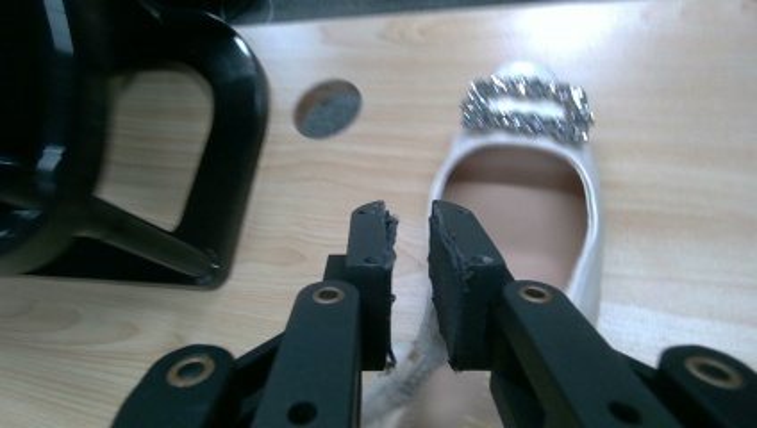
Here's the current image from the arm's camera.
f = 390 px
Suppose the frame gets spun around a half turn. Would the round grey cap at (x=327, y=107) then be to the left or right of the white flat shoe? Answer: Right
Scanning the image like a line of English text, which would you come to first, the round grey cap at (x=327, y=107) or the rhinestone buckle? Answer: The round grey cap
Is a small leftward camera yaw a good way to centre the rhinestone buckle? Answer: No
